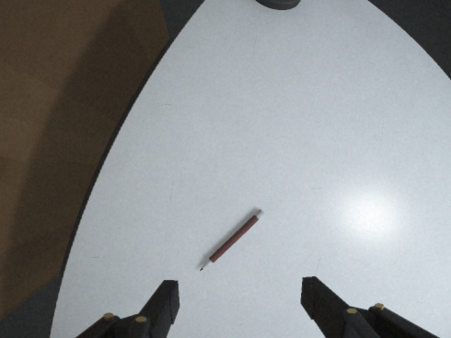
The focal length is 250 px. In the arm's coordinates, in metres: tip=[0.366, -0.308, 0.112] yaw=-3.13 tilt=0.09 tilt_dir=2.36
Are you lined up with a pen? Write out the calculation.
Pen: pixel (234, 238)
Where the gripper would land: (222, 227)
Error right in the picture ~ 0.015 m
Error up in the picture ~ -0.013 m
Picture right, in the arm's axes = (cos(yaw), sin(yaw)) = (cos(-3.13), sin(-3.13)) = (-1.000, -0.012)
Picture up, in the arm's axes = (-sin(yaw), cos(yaw)) = (0.012, -1.000)
Move = error right * picture right + error up * picture up = 0.015 * (-1.000, -0.012) + (-0.013) * (0.012, -1.000) = (-0.015, 0.013) m
Goal = tip + move = (0.366, -0.308) + (-0.015, 0.013) = (0.351, -0.295) m
Distance to move = sqrt((-0.015)**2 + 0.013**2) = 0.01985 m
Lined up (within 0.02 m)? 0.01985 < 0.02, so yes
